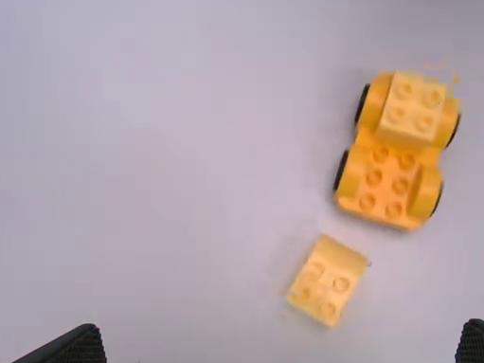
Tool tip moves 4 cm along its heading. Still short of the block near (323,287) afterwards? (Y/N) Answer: Y
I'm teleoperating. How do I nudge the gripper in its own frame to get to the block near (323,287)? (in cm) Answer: 2.4 cm to the right, then 5.8 cm down, then 9.6 cm forward
